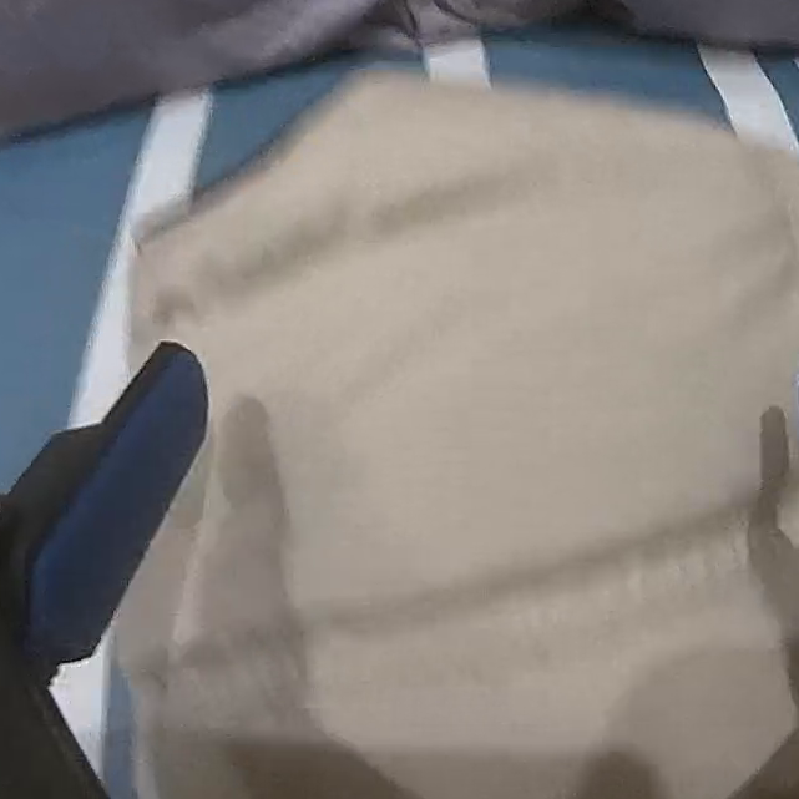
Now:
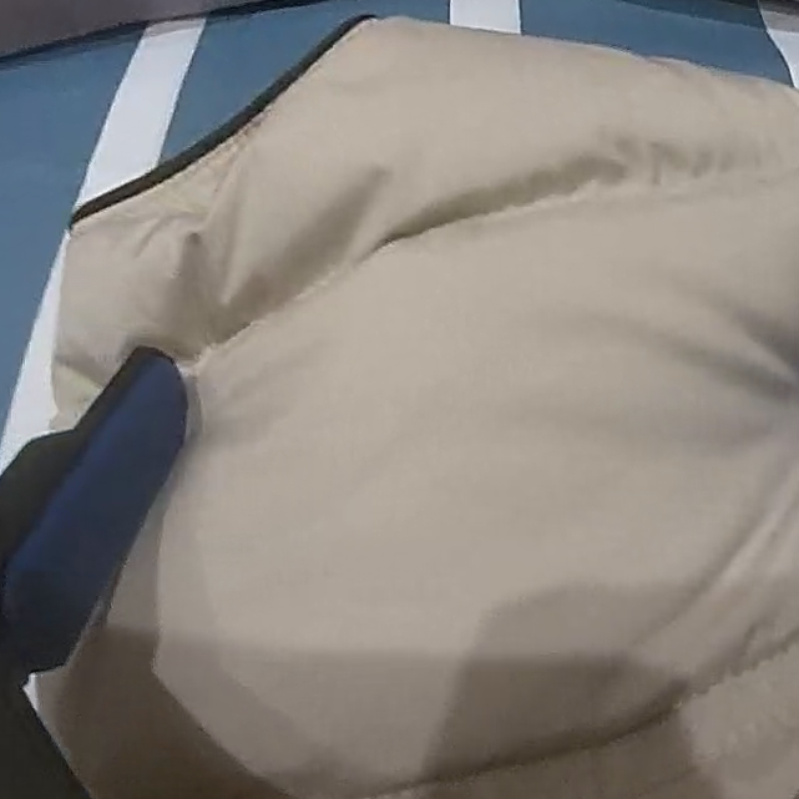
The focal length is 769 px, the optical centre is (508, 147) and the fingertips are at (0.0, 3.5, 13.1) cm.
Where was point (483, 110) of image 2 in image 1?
[458, 157]
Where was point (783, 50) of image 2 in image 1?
[721, 88]
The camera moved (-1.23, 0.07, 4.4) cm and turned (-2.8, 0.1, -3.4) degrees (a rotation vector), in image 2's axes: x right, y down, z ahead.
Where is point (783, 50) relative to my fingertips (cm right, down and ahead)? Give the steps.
In image 1: (721, 88)
Lens distortion: too large to triangulate
Depth by eye ≈ 29.1 cm
Right of the camera ≈ 11.0 cm
Down from the camera ≈ -3.9 cm
From the fingertips = (right, down, depth) - fingertips = (11.0, -3.9, 29.1) - (0.0, 3.5, 13.1) = (11.0, -7.4, 16.0) cm
Between the fingers? no
